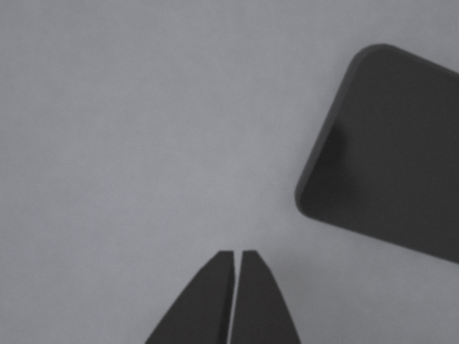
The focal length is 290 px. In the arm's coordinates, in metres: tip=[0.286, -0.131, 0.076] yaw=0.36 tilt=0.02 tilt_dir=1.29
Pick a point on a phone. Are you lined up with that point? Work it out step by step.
Phone: at (447, 170)
Spot straight below the gripper: (246, 210)
Offset right in the picture ~ 0.086 m
Offset up in the picture ~ 0.023 m
Picture right, in the arm's axes = (cos(yaw), sin(yaw)) = (cos(0.36), sin(0.36)) = (0.936, 0.352)
Picture up, in the arm's axes = (-sin(yaw), cos(yaw)) = (-0.352, 0.936)
Move = offset right * picture right + offset up * picture up = 0.086 * (0.936, 0.352) + 0.023 * (-0.352, 0.936) = (0.072, 0.052) m
Target = tip + move = (0.286, -0.131) + (0.072, 0.052) = (0.358, -0.079) m
Length of the move = sqrt(0.072**2 + 0.052**2) = 0.089 m
Lined up (within 0.02 m)? 0.089 >= 0.02, so no
